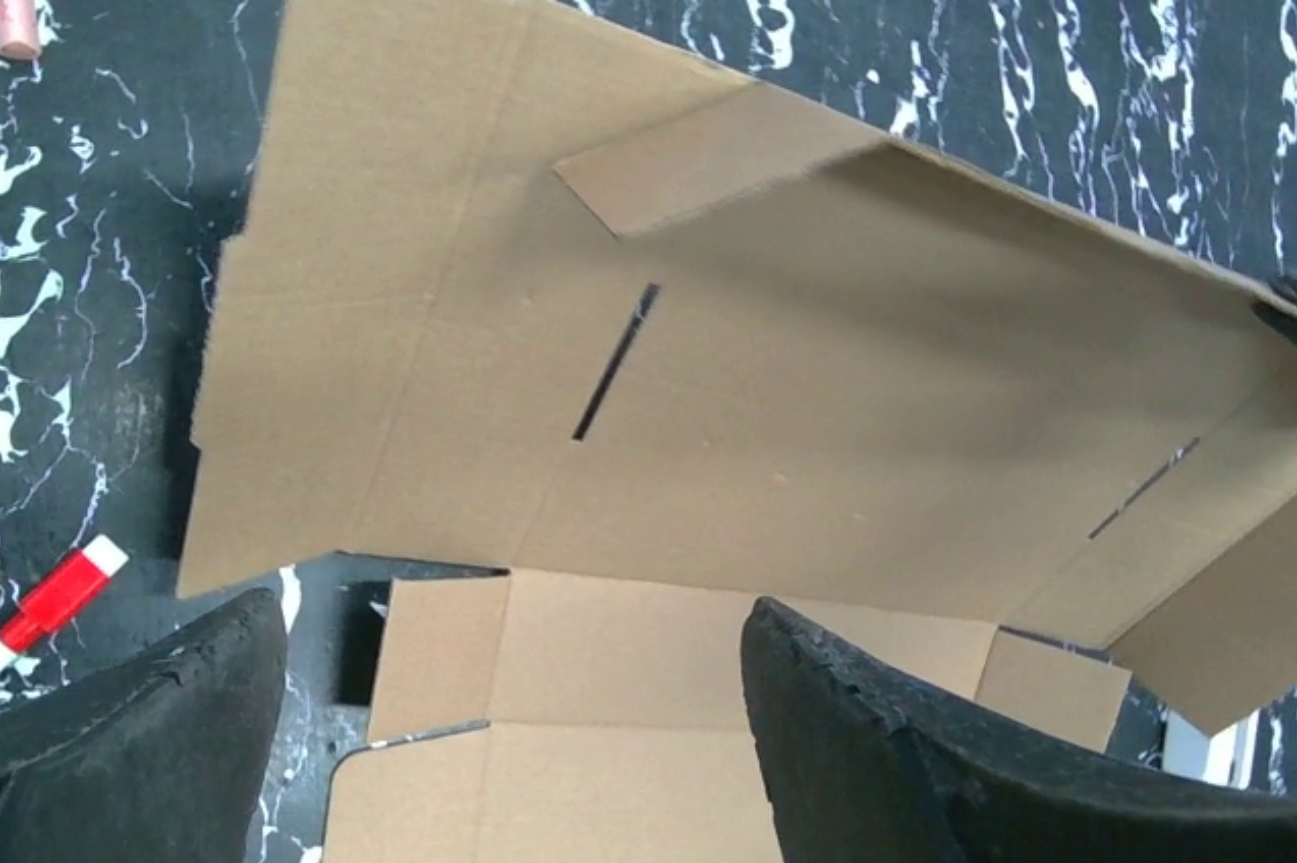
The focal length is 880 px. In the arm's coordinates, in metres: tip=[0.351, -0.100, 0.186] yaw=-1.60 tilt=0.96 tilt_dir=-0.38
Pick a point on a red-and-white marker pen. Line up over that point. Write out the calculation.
Red-and-white marker pen: pixel (92, 564)
Where the gripper would land: (306, 552)
Gap right in the picture: about -0.063 m
Gap up in the picture: about -0.003 m
Picture right, in the arm's axes = (cos(yaw), sin(yaw)) = (cos(-1.60), sin(-1.60)) = (-0.029, -1.000)
Picture up, in the arm's axes = (-sin(yaw), cos(yaw)) = (1.000, -0.029)
Move = gap right * picture right + gap up * picture up = -0.063 * (-0.029, -1.000) + (-0.003) * (1.000, -0.029) = (-0.001, 0.063) m
Goal = tip + move = (0.351, -0.100) + (-0.001, 0.063) = (0.350, -0.037) m
Distance to move = sqrt((-0.001)^2 + 0.063^2) = 0.063 m
Already lined up (within 0.02 m)? 0.063 >= 0.02, so no
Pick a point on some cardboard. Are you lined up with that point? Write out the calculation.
Cardboard: pixel (662, 347)
Where the gripper would land: (306, 552)
Gap right in the picture: about 0.093 m
Gap up in the picture: about 0.064 m
Picture right, in the arm's axes = (cos(yaw), sin(yaw)) = (cos(-1.60), sin(-1.60)) = (-0.029, -1.000)
Picture up, in the arm's axes = (-sin(yaw), cos(yaw)) = (1.000, -0.029)
Move = gap right * picture right + gap up * picture up = 0.093 * (-0.029, -1.000) + 0.064 * (1.000, -0.029) = (0.061, -0.095) m
Goal = tip + move = (0.351, -0.100) + (0.061, -0.095) = (0.412, -0.195) m
Distance to move = sqrt(0.061^2 + (-0.095)^2) = 0.113 m
Lined up (within 0.02 m)? 0.113 >= 0.02, so no
